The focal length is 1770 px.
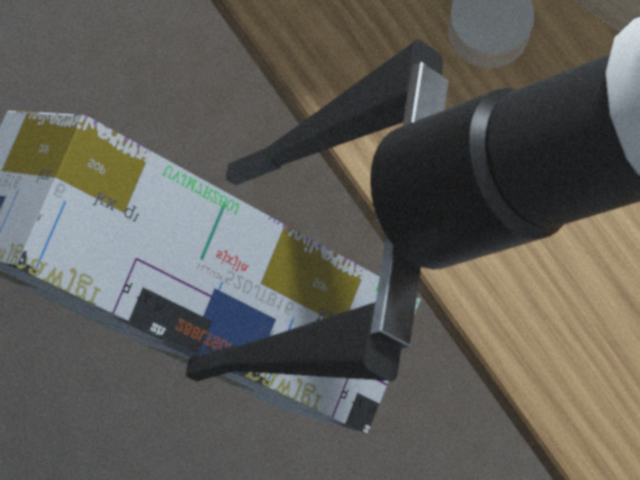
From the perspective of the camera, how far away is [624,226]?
913mm

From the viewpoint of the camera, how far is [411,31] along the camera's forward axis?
37.13 inches

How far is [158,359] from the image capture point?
166.1 centimetres

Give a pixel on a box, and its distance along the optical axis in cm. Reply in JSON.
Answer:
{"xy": [169, 257], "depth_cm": 73.7}

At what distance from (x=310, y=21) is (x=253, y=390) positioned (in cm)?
22.6

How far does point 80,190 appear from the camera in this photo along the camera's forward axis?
71.0 cm

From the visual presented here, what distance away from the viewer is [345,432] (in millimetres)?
1643

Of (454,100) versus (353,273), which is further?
(454,100)

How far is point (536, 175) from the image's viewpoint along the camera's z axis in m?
0.614

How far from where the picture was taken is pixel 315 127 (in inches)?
29.57

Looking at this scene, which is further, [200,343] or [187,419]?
[187,419]

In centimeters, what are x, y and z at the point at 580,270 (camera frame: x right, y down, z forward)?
(13.3, 1.6, 90.6)

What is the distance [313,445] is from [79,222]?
0.953 m

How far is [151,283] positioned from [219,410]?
0.926 meters

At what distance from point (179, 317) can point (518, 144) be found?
0.629 ft

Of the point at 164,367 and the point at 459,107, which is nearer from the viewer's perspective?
the point at 459,107

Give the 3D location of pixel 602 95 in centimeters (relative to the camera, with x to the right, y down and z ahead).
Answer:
(9.4, -4.8, 59.1)

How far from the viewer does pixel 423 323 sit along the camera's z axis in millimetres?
1672
